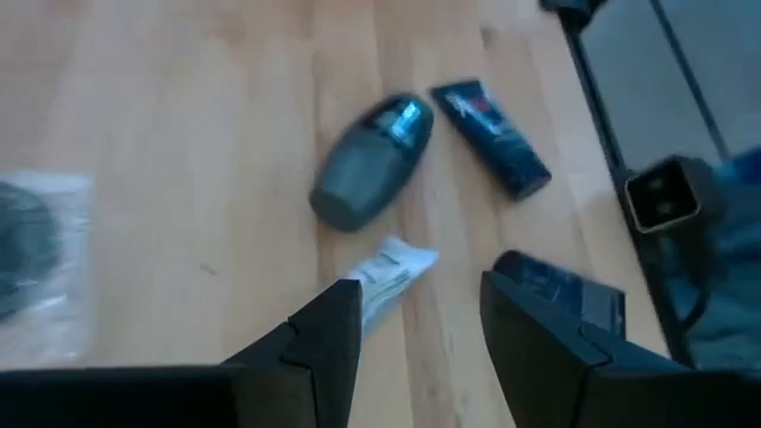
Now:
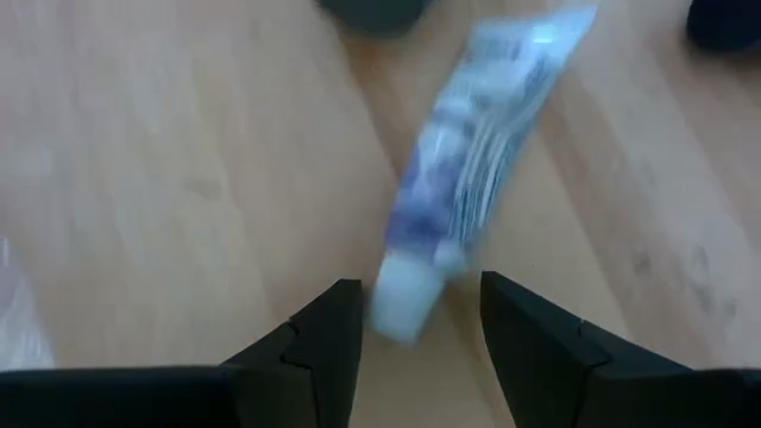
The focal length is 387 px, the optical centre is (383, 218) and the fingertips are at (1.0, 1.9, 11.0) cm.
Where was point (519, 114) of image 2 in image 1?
[390, 290]
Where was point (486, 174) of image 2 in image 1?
[364, 315]
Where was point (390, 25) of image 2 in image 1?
[341, 230]
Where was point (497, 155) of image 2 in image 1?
[374, 307]
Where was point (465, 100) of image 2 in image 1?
[363, 276]
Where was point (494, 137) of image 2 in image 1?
[376, 296]
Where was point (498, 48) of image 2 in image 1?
[388, 257]
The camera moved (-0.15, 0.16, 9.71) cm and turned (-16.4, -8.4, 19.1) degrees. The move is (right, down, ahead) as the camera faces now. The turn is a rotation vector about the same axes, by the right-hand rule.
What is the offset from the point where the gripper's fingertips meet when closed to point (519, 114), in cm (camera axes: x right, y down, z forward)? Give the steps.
Match in image 1: (390, 290)
Lens distortion: small
Corrected for the turn = (390, 290) rotated by (16.4, 8.4, -19.1) degrees = (451, 165)
Parallax in x = 451 − 519 = -68 px
Pixels from centre = 451 − 383 = 68 px
Depth = (focal length × move right − pixels from centre × move ahead) / parallax = (387 × (-0.15) − 68 × 9.71) / (-68) = (-58.05 − 660.28) / (-68) = -718.33 / (-68) = 10.6 cm
Right of the camera = (x − centre x) × depth / focal length = (519 − 383) × 10.6 / 387 = 3.7 cm
Down from the camera = (y − centre y) × depth / focal length = (114 − 218) × 10.6 / 387 = -2.8 cm
From the fingertips = (right, down, depth) − fingertips = (3.7, -2.8, 10.6) − (1.0, 1.9, 11.0) = (2.7, -4.7, -0.4) cm
Would the fingertips close on that exact spot? no
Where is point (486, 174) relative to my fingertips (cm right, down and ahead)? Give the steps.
Match in image 1: (364, 315)
Lens distortion: small
Corrected for the turn = (364, 315) rotated by (16.4, 8.4, -19.1) degrees = (434, 196)
Parallax in x = 434 − 486 = -52 px
Pixels from centre = 434 − 383 = 51 px
Depth = (focal length × move right − pixels from centre × move ahead) / parallax = (387 × (-0.15) − 51 × 9.71) / (-52) = (-58.05 − 495.21) / (-52) = -553.26 / (-52) = 10.6 cm
Right of the camera = (x − centre x) × depth / focal length = (486 − 383) × 10.6 / 387 = 2.8 cm
Down from the camera = (y − centre y) × depth / focal length = (174 − 218) × 10.6 / 387 = -1.2 cm
From the fingertips = (right, down, depth) − fingertips = (2.8, -1.2, 10.6) − (1.0, 1.9, 11.0) = (1.8, -3.1, -0.4) cm
Would the fingertips close on that exact spot? no
